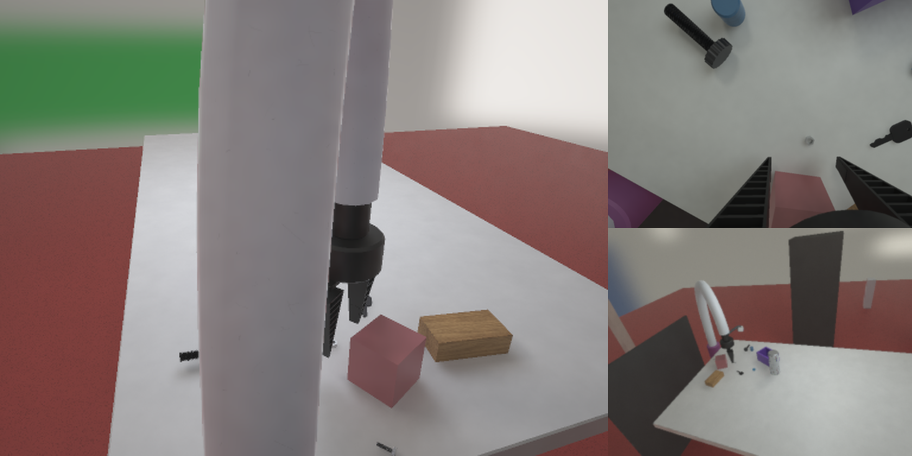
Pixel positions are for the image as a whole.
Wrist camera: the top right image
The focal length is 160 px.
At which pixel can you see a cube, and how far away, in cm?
[795,201], 15.4 cm

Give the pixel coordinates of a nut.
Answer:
[810, 142]

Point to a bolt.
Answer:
(715, 50)

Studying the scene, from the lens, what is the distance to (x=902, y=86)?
166 mm

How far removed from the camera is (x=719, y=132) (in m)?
0.198

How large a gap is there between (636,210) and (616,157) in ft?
0.252

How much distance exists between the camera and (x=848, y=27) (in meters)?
0.160

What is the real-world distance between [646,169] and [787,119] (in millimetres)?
186

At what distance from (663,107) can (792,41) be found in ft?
0.516

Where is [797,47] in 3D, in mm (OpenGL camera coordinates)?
(40, 67, -169)

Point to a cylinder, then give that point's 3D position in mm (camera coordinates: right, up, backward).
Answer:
[728,5], at (-24, 87, -142)

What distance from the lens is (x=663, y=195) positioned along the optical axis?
0.739ft

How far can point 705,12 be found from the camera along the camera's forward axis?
17.1cm

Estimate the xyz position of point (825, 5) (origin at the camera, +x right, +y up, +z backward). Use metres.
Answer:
(0.064, 0.104, -0.158)

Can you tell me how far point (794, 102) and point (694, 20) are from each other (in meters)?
0.128

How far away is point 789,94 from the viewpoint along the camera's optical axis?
18.0cm

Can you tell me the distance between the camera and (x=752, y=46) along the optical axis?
17.3cm

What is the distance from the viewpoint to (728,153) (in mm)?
203

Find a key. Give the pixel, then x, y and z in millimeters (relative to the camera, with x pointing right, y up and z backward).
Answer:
(896, 133), at (162, -24, -175)
